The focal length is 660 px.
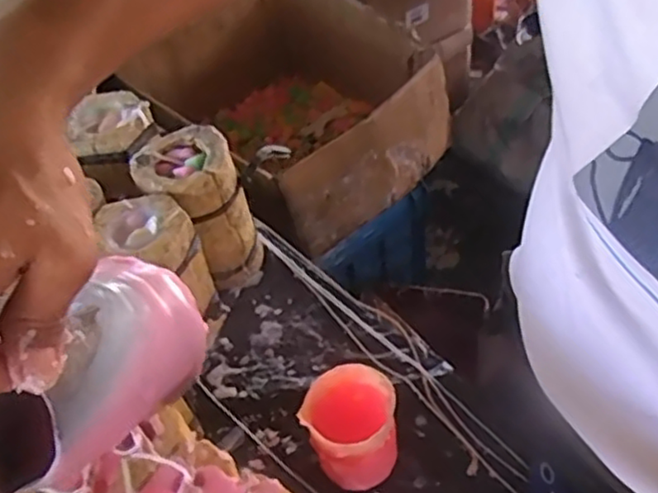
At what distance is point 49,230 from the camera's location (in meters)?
0.271

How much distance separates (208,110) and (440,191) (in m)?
0.818

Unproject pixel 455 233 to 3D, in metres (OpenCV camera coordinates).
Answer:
(0.348, -0.036, 1.797)

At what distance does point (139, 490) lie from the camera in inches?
15.39

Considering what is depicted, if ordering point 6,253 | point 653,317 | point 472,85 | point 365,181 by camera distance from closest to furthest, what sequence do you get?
point 6,253, point 653,317, point 365,181, point 472,85

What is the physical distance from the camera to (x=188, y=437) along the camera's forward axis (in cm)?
40.7

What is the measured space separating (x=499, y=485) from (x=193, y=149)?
1.412 ft

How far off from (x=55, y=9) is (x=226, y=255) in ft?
1.404

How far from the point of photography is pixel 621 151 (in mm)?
288

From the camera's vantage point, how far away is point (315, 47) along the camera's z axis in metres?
1.281

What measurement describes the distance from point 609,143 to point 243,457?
45.6 cm

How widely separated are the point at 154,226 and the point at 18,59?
324mm

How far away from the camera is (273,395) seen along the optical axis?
0.659 metres

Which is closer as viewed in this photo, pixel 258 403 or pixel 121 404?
pixel 121 404

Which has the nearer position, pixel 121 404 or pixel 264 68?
pixel 121 404

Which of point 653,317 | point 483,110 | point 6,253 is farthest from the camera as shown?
point 483,110

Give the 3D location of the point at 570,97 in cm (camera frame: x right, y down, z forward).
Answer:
(11.3, -6.9, 30.2)

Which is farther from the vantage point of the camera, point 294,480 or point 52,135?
point 294,480

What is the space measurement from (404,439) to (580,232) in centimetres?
36.5

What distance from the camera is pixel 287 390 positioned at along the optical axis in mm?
662

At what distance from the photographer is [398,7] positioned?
5.712ft

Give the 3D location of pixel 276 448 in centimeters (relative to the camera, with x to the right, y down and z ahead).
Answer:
(-4.8, 18.9, 62.4)

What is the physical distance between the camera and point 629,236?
0.296 m
